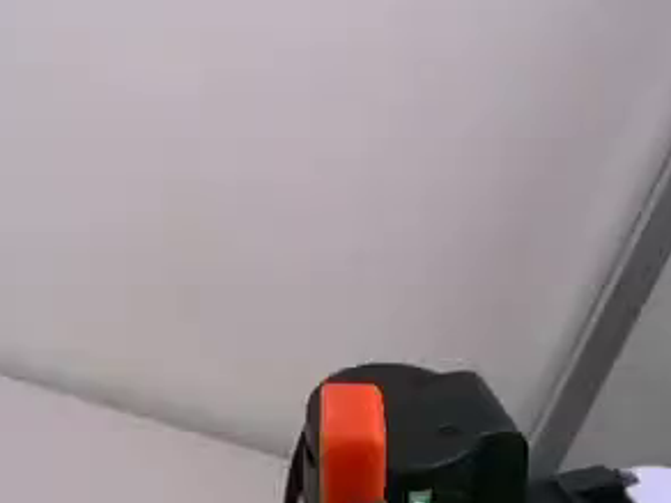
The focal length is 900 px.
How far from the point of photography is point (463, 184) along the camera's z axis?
93.1 centimetres

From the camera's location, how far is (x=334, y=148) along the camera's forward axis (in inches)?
35.97

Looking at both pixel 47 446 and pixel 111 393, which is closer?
pixel 47 446

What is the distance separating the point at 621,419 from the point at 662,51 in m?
0.411

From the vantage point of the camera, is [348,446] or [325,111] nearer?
[348,446]

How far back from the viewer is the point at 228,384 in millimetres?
1020

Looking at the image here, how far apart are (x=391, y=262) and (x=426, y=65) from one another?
21.4 cm

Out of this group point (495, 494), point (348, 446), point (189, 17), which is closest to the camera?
point (348, 446)

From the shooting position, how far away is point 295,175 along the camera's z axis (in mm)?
925

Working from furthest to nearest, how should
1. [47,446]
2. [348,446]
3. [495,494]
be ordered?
[47,446] > [495,494] > [348,446]

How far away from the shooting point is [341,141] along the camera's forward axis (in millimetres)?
911

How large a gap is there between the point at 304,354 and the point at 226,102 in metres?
0.297

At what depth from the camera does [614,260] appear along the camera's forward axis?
3.144ft

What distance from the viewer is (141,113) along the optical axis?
0.896 meters

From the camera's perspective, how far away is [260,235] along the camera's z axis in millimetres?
950

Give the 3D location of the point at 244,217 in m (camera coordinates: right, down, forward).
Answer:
(-0.095, -0.037, 0.941)

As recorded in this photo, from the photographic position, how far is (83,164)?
3.008 feet

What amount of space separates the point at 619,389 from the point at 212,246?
47.6cm

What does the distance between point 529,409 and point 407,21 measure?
46.4 cm

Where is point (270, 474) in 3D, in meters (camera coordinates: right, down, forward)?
(-0.074, 0.249, 1.015)

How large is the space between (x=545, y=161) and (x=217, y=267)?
1.189 ft

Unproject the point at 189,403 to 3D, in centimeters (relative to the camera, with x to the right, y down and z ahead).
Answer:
(-16.7, 17.2, 102.9)

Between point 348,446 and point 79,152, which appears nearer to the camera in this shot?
point 348,446
